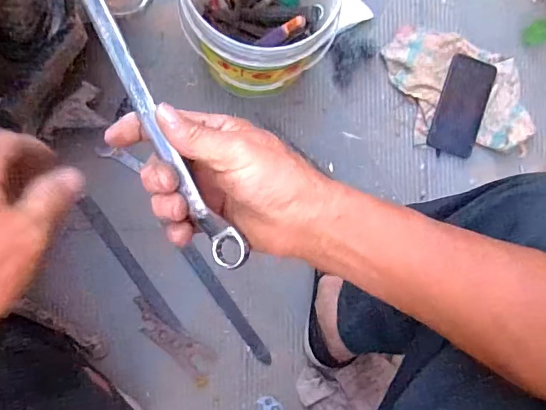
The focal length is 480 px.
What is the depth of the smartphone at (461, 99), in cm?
80.8
